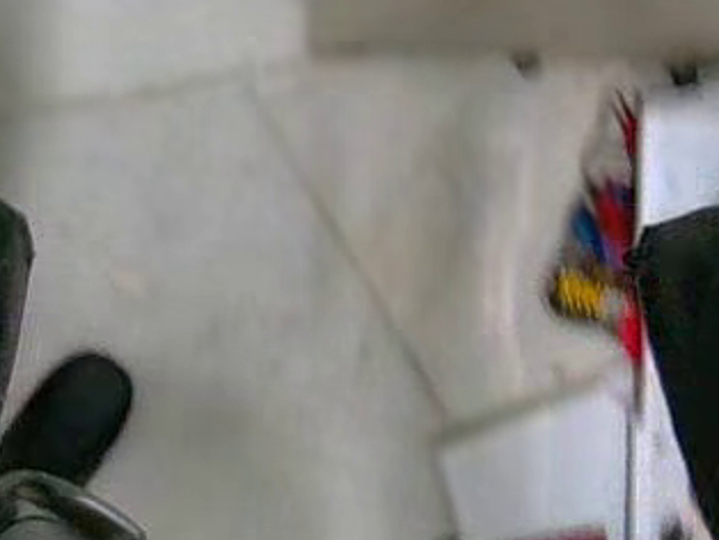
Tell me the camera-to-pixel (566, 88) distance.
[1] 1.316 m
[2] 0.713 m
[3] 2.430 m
2
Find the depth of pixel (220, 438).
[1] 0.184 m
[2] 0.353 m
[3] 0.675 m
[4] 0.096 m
3
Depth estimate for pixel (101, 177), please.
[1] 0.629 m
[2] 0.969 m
1
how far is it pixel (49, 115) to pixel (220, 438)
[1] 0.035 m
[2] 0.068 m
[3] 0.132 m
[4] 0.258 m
4
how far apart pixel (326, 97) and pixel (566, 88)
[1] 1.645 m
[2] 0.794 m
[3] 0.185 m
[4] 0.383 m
3
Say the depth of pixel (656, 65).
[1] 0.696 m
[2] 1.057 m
1
